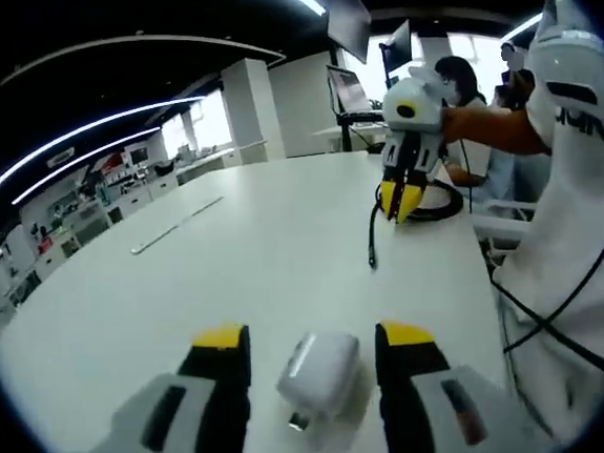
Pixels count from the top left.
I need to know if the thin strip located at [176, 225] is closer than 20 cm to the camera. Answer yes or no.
No.
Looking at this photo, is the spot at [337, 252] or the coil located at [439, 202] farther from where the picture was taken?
The coil located at [439, 202].
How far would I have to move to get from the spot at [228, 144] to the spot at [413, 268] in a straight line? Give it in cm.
About 575.8 cm.
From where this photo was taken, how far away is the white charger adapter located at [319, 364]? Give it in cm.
About 9.9 cm.
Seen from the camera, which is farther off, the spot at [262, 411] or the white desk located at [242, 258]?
The white desk located at [242, 258].
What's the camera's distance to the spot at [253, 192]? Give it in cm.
About 55.7 cm.
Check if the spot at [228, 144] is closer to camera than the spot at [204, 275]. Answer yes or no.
No.
